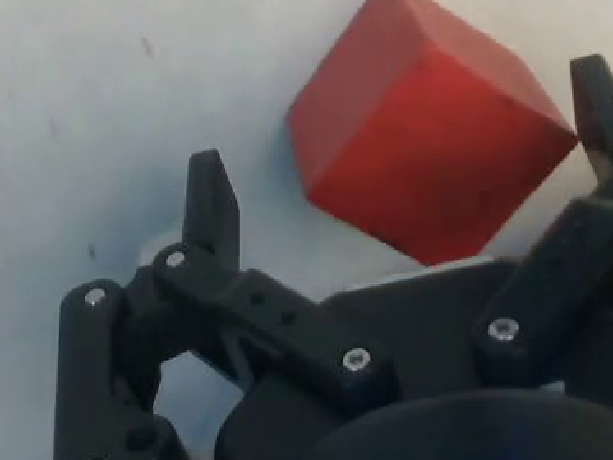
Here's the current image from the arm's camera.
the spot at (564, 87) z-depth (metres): 0.29
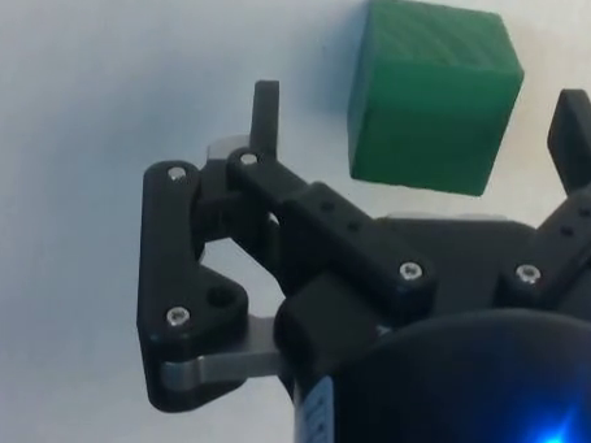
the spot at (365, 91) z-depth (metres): 0.26
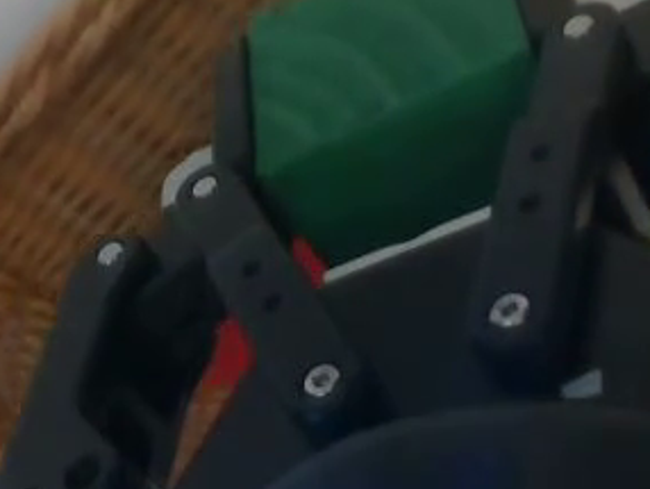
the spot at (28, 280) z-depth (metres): 0.41
